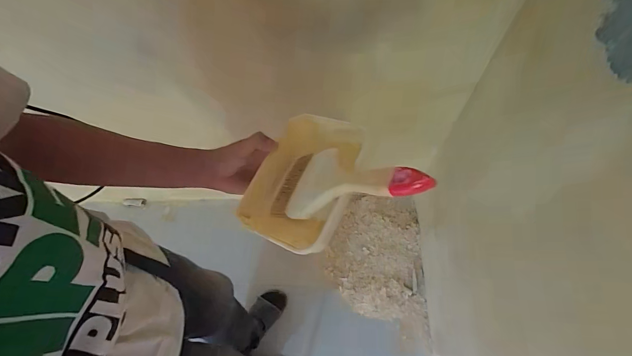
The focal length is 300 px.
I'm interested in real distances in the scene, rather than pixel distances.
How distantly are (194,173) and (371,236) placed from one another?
38.20 inches

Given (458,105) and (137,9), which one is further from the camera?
(458,105)

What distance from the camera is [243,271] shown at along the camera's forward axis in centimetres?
129.4

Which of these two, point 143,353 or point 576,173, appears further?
point 576,173

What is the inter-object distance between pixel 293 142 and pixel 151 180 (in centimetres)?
20.8

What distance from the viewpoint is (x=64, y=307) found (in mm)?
265

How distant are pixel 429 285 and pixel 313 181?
1.006 meters

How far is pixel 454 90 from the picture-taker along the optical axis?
31.01 inches

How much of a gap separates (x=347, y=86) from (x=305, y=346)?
0.926 meters

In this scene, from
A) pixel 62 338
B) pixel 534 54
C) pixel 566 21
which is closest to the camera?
pixel 62 338

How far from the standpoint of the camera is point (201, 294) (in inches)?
23.90

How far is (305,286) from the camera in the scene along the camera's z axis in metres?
1.224

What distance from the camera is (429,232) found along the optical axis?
1157 millimetres

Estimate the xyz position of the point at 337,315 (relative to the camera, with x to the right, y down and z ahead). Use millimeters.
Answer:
(79, 534, 1171)

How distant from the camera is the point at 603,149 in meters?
0.733

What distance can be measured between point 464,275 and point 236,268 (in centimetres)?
89.8

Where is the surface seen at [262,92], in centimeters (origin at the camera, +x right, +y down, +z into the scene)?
(-14.3, -22.5, 80.1)

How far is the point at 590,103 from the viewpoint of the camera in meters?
0.696

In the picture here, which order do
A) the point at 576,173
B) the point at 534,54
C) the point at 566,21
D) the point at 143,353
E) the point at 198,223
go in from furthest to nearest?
the point at 198,223 → the point at 576,173 → the point at 534,54 → the point at 566,21 → the point at 143,353

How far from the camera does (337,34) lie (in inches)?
24.73

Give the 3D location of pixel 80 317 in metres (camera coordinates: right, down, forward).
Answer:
(-0.227, 0.135, 0.280)

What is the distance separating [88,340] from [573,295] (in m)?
1.105

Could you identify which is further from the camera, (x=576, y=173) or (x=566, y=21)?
(x=576, y=173)
